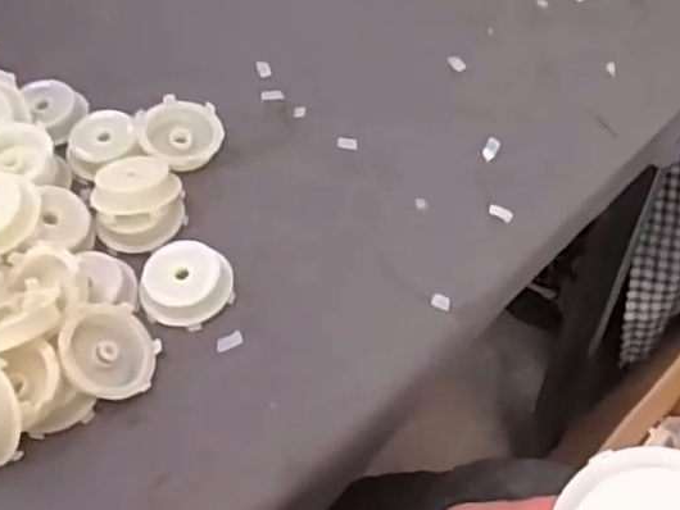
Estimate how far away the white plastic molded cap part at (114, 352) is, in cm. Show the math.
Endpoints: (57, 351), (158, 351)
Real size ~ 5.4 cm
Apparent size = 158 - 57 = 101 px
Focal length ~ 800 px
Depth = focal length * real size / apparent size = 800 * 5.4 / 101 = 42.8 cm
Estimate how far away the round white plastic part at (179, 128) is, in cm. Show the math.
Endpoints: (136, 133), (225, 133)
Real size ~ 5.9 cm
Apparent size = 225 - 136 = 89 px
Depth = focal length * real size / apparent size = 800 * 5.9 / 89 = 53.0 cm
